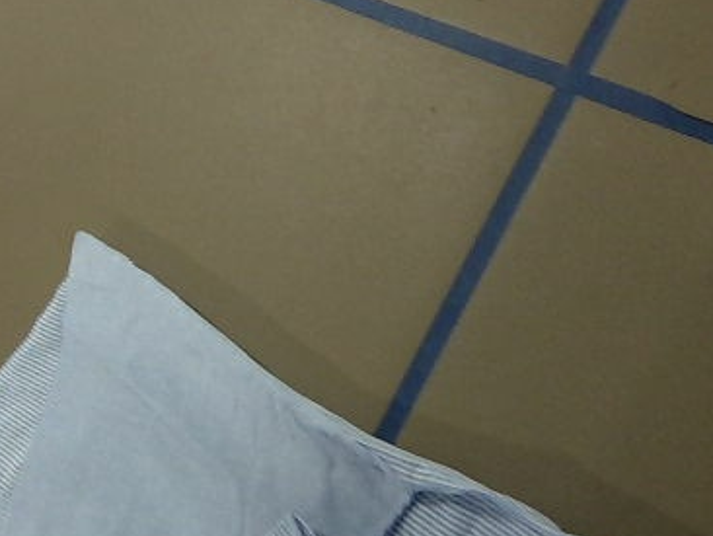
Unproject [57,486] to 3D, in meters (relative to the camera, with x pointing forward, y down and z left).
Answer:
(0.452, 0.111, 0.152)

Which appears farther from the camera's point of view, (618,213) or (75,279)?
(75,279)

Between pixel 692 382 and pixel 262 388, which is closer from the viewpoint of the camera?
pixel 692 382

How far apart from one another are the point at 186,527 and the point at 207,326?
0.306 ft

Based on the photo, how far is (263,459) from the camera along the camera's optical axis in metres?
0.404

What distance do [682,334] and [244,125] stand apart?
229mm

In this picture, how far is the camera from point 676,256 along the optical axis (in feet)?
1.148

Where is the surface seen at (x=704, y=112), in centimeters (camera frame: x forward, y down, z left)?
(35.6, -6.1, -13.4)

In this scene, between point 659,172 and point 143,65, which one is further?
point 143,65

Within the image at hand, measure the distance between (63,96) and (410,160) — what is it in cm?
22.9

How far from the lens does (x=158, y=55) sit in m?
0.488

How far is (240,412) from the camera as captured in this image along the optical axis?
0.415 metres

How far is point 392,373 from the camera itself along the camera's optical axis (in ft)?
1.280

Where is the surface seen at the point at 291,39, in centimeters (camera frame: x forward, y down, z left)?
(45.1, -11.5, 3.3)

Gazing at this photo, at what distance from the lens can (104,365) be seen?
0.455 meters

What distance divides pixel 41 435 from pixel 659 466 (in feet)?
0.990

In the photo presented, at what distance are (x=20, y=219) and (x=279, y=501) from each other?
235 mm

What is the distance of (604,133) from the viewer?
1.220 ft

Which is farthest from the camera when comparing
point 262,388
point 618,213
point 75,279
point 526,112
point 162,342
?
point 75,279

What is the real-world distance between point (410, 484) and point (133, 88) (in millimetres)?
265

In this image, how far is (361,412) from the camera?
1.289 ft

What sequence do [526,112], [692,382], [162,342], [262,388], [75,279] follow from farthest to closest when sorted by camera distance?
[75,279] → [162,342] → [262,388] → [526,112] → [692,382]

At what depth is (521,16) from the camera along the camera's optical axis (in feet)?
1.306
